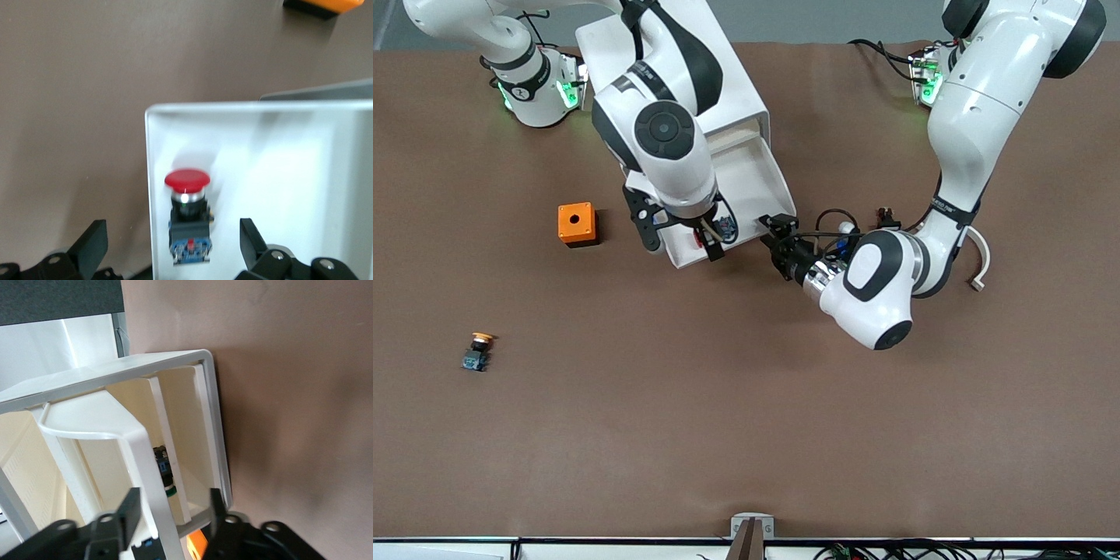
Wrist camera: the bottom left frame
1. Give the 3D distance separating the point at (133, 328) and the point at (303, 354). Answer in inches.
21.1 in
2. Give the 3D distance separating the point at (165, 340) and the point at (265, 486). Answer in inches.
13.0 in
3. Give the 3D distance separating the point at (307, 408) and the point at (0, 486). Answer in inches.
13.2 in
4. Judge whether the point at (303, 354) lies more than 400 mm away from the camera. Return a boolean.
false
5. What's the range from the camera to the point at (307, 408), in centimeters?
20.8 cm
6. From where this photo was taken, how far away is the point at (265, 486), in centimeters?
29.9 cm
